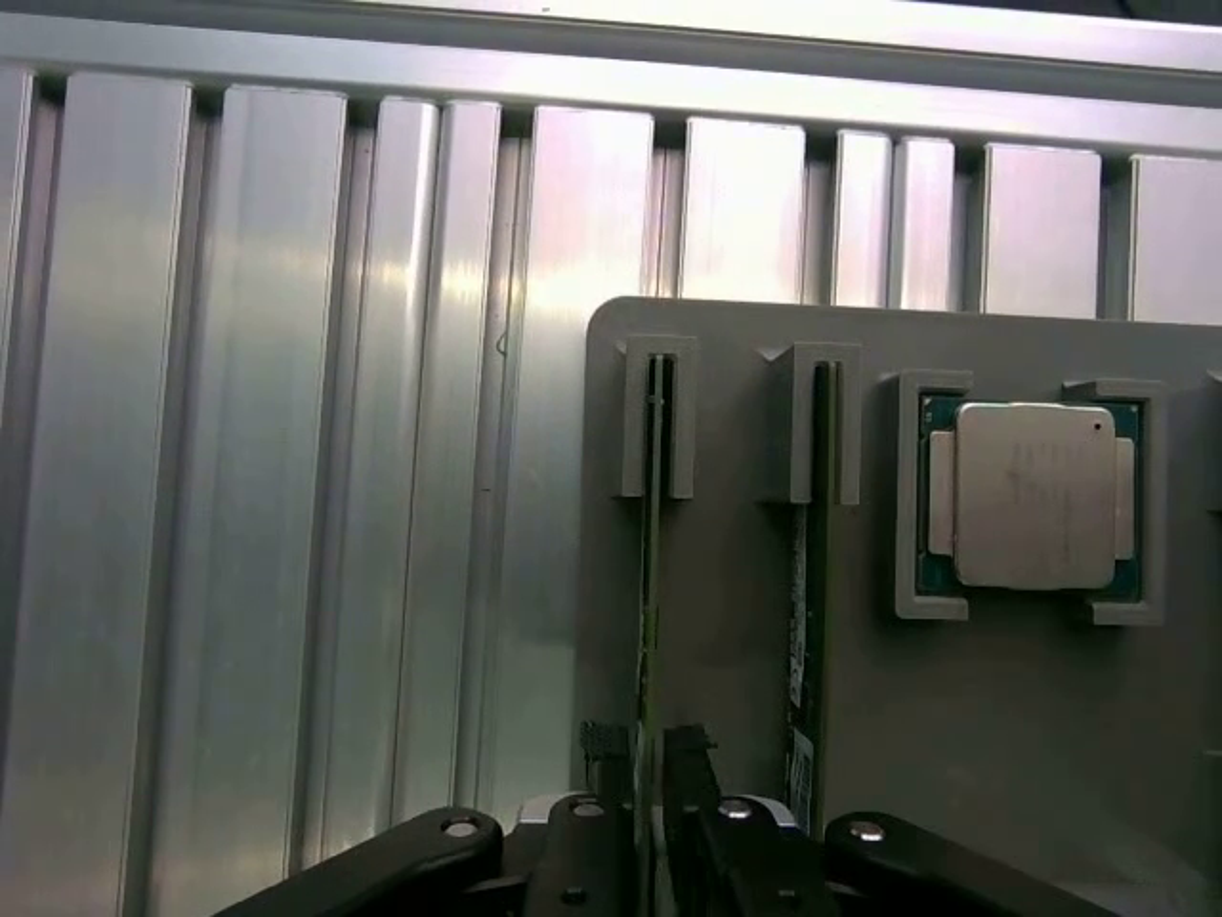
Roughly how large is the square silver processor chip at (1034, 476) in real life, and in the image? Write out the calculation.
Physical span ≈ 4.3 cm
Edge pixels: (1034, 404), (1034, 589)
Apparent span = 589 - 404 = 185 px
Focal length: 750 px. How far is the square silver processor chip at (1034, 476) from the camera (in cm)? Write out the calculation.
Depth = focal length × physical span / apparent span = 750 × 4.3 / 185 = 17.4 cm
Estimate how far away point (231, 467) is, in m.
0.187
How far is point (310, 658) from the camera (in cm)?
18.8
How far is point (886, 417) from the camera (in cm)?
18.1
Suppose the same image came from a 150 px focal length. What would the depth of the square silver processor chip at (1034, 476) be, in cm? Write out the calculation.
Depth = focal length × physical span / apparent span = 150 × 4.3 / 185 = 3.5 cm
